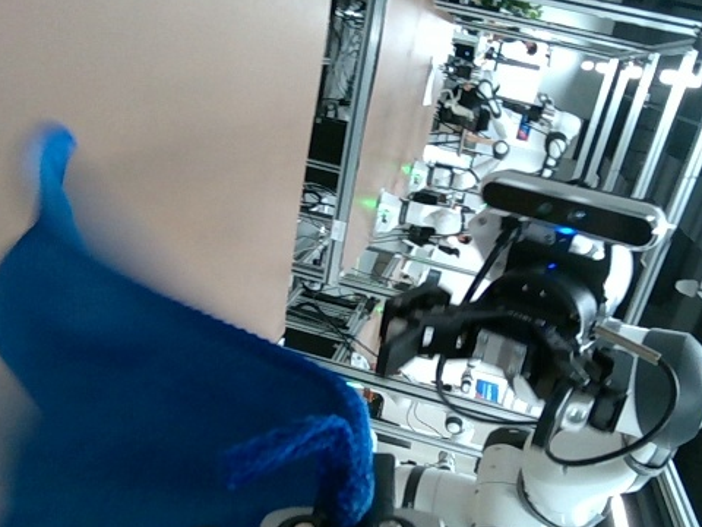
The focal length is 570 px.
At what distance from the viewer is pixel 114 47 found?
0.688m

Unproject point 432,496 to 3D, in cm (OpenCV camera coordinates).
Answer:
(10.6, 30.4, 71.6)

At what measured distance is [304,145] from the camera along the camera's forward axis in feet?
4.825

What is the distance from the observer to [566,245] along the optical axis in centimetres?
36.7

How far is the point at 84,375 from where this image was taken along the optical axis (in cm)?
19.8

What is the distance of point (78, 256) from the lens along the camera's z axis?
22.1 cm

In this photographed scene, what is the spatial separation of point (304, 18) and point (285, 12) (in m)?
0.116

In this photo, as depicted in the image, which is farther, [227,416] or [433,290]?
[433,290]

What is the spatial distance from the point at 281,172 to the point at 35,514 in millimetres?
1212

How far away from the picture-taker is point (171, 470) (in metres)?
0.176

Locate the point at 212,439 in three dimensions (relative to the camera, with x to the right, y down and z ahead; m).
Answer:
(-0.042, 0.054, 0.174)

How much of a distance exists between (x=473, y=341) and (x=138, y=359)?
22.7 cm

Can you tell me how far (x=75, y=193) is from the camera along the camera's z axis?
68.0 cm

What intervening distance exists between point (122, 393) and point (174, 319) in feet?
0.097

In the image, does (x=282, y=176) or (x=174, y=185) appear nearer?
(x=174, y=185)

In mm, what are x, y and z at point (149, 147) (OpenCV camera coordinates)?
(-274, -158, 806)

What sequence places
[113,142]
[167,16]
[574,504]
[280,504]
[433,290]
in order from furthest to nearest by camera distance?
[167,16] → [113,142] → [574,504] → [433,290] → [280,504]

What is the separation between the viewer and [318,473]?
136 mm

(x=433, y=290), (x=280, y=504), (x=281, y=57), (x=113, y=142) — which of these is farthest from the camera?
(x=281, y=57)

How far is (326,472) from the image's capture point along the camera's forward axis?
5.25 inches

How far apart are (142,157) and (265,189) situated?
19.54 inches

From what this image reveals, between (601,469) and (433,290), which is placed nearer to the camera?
(433,290)

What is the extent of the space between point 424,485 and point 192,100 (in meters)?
0.655
